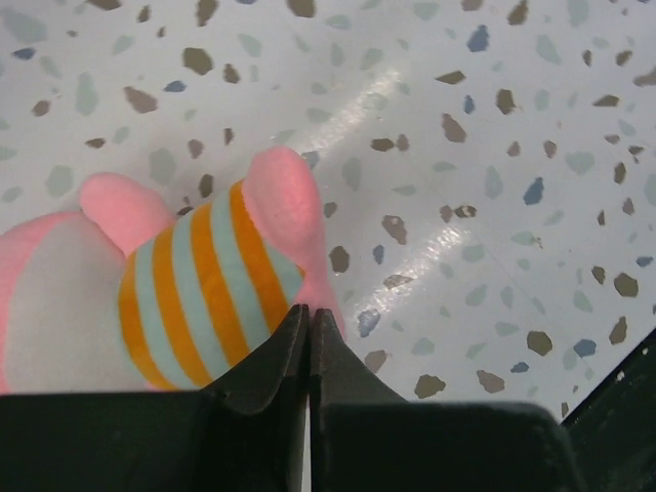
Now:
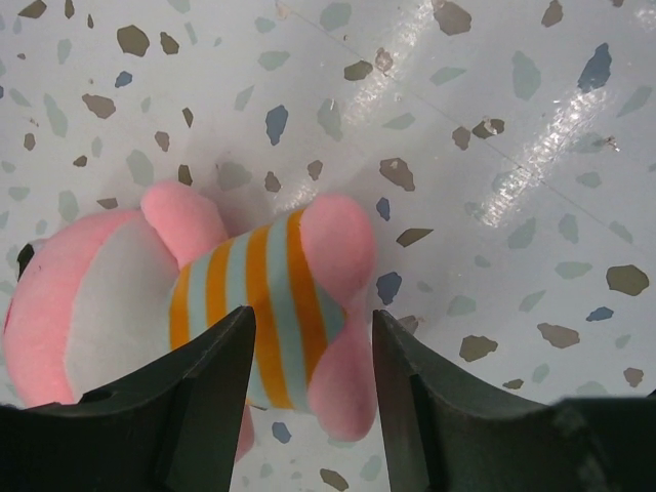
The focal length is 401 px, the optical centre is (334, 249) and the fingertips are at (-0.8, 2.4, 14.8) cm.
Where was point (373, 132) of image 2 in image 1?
[383, 192]
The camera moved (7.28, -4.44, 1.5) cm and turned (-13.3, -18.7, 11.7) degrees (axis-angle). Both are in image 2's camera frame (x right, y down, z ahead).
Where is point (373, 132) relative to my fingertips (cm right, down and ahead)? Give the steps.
Match in image 1: (383, 192)
Lens distortion: small
Without the rotation = (383, 192) rotated by (13.3, 18.7, -11.7) degrees = (509, 55)
Shift in x = 509 - 373 = 136 px
Pixels from centre = 509 - 334 = 175 px
Depth = (focal length × move right - pixels from centre × move ahead) / shift = (401 × 7.28 - 175 × 1.5) / 136 = (2919.28 - 262.5) / 136 = 2656.78 / 136 = 19.5 cm
Right of the camera = (x - centre x) × depth / focal length = (373 - 334) × 19.5 / 401 = 1.9 cm
Down from the camera = (y - centre y) × depth / focal length = (132 - 249) × 19.5 / 401 = -5.7 cm
Offset = (right, down, depth) - fingertips = (1.9, -5.7, 19.5) - (-0.8, 2.4, 14.8) = (2.7, -8.1, 4.7) cm
Would the fingertips close on that exact spot? no
